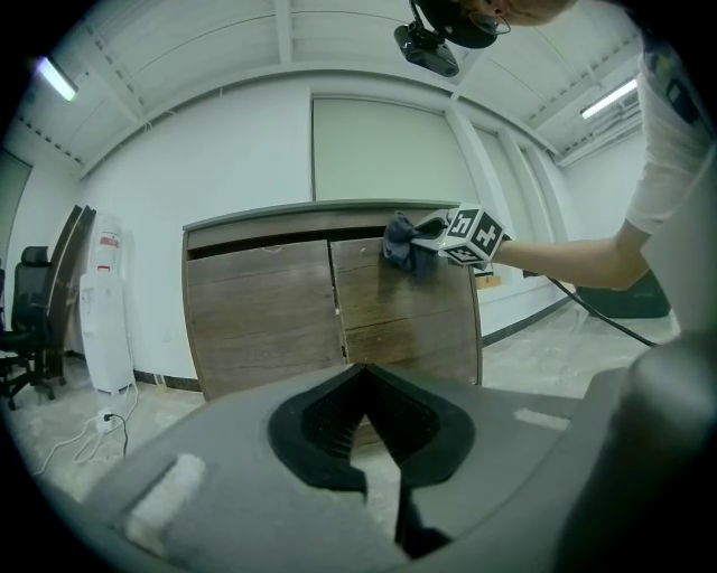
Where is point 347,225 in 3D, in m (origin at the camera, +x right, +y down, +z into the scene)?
(-0.023, -0.124, 0.365)

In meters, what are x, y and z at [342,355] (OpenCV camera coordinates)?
(-0.035, 0.164, 0.352)

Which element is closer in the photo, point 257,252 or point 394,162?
point 257,252

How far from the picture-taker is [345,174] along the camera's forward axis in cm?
115.9

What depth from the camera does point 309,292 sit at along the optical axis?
35.1 cm

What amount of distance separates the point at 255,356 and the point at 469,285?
55.1cm

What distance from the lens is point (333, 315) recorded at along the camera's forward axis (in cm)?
35.5

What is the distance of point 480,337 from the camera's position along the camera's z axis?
1.298 feet

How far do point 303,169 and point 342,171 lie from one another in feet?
1.192

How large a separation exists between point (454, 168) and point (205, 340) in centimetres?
199.6

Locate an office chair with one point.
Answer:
(25,326)

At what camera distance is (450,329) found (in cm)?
38.6

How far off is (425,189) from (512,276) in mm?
1009

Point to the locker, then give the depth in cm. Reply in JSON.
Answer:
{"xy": [269, 301], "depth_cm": 33.6}

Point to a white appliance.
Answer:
[105,309]

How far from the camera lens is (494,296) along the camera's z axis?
3.330 ft

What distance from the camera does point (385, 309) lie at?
36.7 cm

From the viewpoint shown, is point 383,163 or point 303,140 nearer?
point 303,140

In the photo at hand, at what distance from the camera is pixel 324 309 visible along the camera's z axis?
13.89 inches

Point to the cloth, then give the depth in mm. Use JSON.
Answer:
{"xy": [402, 244], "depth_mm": 370}

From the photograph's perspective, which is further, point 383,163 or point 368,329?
point 383,163
